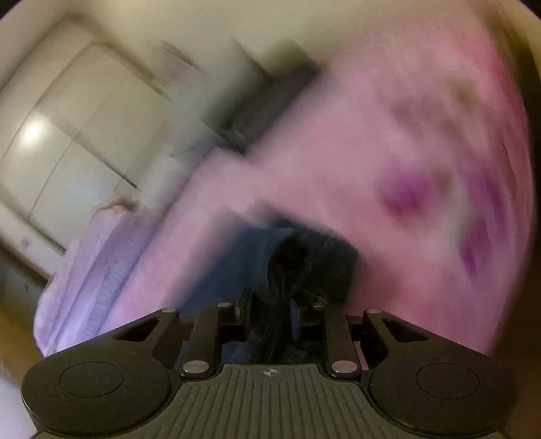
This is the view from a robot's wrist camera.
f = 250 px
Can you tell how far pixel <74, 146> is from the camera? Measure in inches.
63.0 inches, roughly.
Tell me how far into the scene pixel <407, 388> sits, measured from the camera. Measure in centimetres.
It's 4.5 centimetres away.
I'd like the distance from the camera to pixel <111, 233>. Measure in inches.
The camera is 27.1 inches from pixel <111, 233>.
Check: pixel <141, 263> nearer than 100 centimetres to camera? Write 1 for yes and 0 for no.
1
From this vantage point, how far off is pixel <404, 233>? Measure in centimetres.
Looks like 17.5 centimetres.
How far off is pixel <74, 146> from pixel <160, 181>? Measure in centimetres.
Around 164.6 centimetres.
